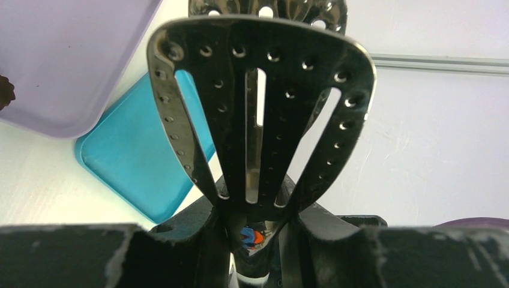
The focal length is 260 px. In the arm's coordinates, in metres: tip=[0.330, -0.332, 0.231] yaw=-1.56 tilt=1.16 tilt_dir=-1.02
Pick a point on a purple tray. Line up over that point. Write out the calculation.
Purple tray: pixel (69, 40)
Going straight down, the gripper lands at: (50, 126)
Offset right in the picture ≈ 0.036 m
Offset up in the picture ≈ 0.074 m
Picture right, in the arm's axes = (cos(yaw), sin(yaw)) = (cos(-1.56), sin(-1.56)) = (0.011, -1.000)
Picture up, in the arm's axes = (-sin(yaw), cos(yaw)) = (1.000, 0.011)
Move = offset right × picture right + offset up × picture up = 0.036 × (0.011, -1.000) + 0.074 × (1.000, 0.011) = (0.074, -0.035) m
Goal = tip + move = (0.330, -0.332) + (0.074, -0.035) = (0.404, -0.367) m
Length of the move = √(0.074² + (-0.035)²) = 0.082 m
Lined up before moving (within 0.02 m)? 0.082 ≥ 0.02, so no
